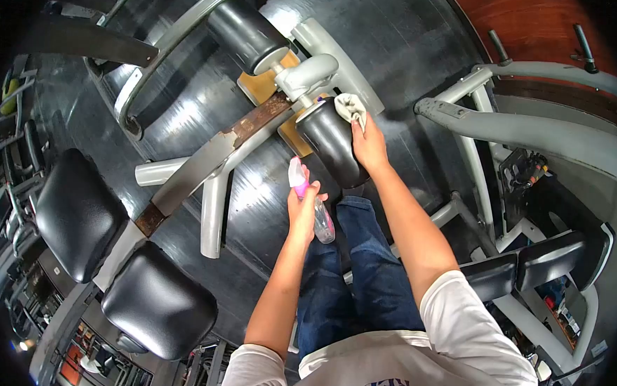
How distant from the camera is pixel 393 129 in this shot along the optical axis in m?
0.917

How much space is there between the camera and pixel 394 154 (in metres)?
0.969

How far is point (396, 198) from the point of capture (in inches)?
13.99

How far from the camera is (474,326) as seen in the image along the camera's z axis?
15.5 cm

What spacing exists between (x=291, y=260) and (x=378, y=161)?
0.822 feet

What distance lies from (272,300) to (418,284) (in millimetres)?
248

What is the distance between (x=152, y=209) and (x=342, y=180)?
44.0 cm

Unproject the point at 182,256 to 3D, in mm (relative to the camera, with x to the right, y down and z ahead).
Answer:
(-839, 412, 1211)

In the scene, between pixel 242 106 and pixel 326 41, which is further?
pixel 242 106

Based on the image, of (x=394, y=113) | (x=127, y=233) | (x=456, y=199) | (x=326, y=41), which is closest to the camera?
(x=127, y=233)

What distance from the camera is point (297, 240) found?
0.397m

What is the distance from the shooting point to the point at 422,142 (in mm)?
922

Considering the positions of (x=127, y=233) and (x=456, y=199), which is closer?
(x=127, y=233)

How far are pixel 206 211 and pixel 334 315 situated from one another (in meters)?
0.792

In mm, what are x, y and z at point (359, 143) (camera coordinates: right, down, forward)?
(104, -102, 426)

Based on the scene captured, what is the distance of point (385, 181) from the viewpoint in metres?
0.383

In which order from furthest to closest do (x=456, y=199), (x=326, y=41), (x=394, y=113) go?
(x=456, y=199)
(x=394, y=113)
(x=326, y=41)

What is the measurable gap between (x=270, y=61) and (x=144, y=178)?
96.9cm

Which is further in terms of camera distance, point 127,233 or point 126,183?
point 126,183

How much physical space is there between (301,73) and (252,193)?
73.0cm

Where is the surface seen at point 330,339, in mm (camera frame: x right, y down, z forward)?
(54, 368, 448)

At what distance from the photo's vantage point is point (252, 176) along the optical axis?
40.24 inches

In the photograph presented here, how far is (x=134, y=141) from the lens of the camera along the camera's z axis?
2.876 ft
